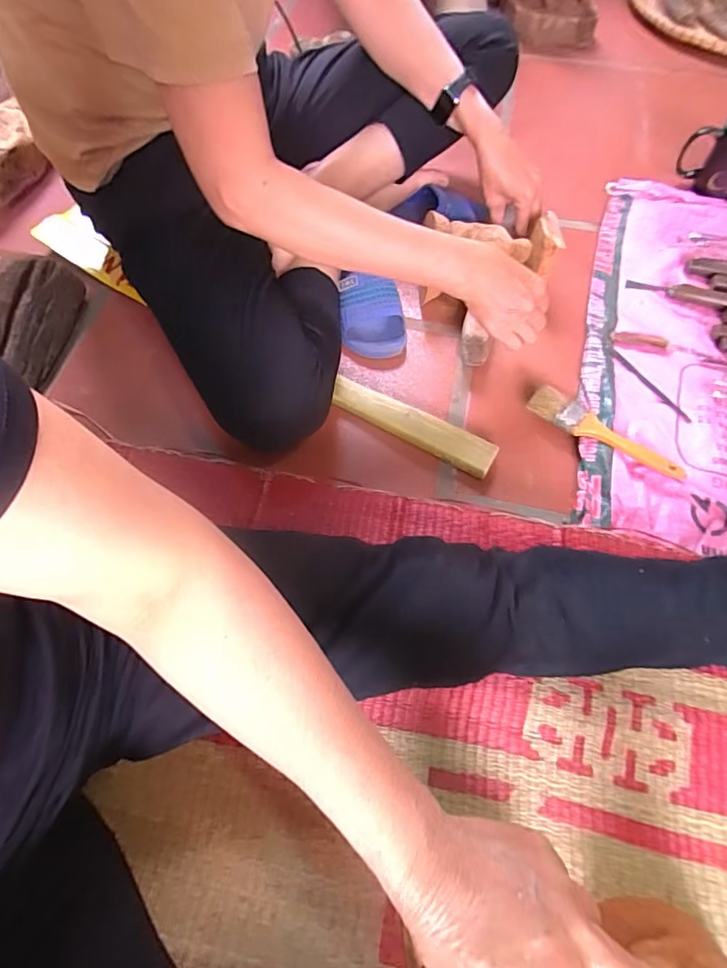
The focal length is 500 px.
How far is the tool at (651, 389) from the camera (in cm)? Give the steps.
Opposite edges: (611, 351), (690, 423)
Physical size parallel to the image plane ~ 13.3 cm
Apparent size = sqrt((690 - 611)**2 + (423 - 351)**2) = 107 px
Depth = focal length * physical size / apparent size = 500 * 13.3 / 107 = 62.1 cm
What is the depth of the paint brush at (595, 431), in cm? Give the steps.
Opposite edges: (532, 393), (683, 480)
Physical size parallel to the image plane ~ 20.1 cm
Apparent size = sqrt((683 - 532)**2 + (480 - 393)**2) = 174 px
Depth = focal length * physical size / apparent size = 500 * 20.1 / 174 = 57.8 cm
